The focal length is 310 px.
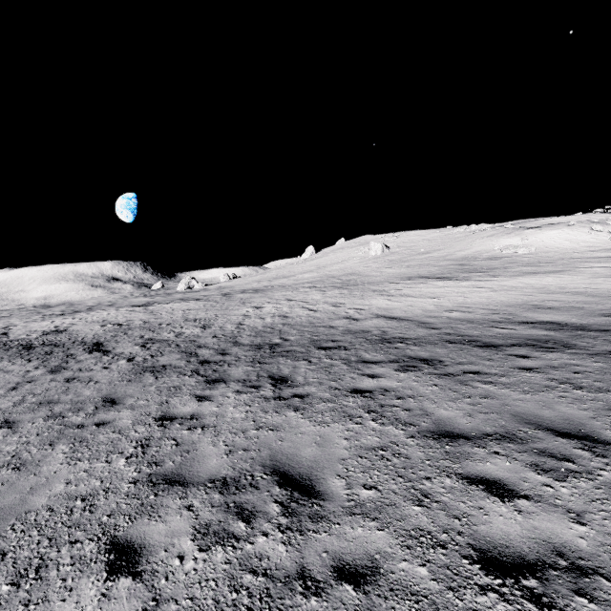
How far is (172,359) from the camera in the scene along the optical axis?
1110 centimetres

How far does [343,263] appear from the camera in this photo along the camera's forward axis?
5269cm

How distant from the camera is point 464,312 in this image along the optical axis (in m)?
14.7

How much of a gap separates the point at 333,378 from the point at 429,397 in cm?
237

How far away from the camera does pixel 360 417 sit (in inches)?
220

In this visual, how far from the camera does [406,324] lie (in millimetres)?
13508

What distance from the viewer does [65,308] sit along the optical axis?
48.9 m

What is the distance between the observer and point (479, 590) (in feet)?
8.22

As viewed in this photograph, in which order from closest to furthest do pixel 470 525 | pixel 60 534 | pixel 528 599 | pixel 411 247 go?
1. pixel 528 599
2. pixel 470 525
3. pixel 60 534
4. pixel 411 247

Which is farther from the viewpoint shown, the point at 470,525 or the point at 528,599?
the point at 470,525

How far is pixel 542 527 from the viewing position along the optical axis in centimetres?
303

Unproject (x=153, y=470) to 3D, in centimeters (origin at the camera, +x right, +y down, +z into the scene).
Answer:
(-226, 244, 453)

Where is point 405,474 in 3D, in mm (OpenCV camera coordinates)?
(1293, 2196, 3959)

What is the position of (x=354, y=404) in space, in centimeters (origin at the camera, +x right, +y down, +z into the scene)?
(99, 199, 615)

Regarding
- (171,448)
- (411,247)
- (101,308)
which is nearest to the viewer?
(171,448)

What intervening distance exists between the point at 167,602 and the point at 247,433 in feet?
9.02

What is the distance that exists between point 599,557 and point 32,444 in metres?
8.18

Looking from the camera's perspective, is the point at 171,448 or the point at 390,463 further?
the point at 171,448

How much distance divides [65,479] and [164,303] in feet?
114

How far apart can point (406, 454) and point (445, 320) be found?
413 inches

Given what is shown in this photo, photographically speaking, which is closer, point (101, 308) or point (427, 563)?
point (427, 563)

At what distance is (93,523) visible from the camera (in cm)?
359

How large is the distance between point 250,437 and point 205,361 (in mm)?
5800
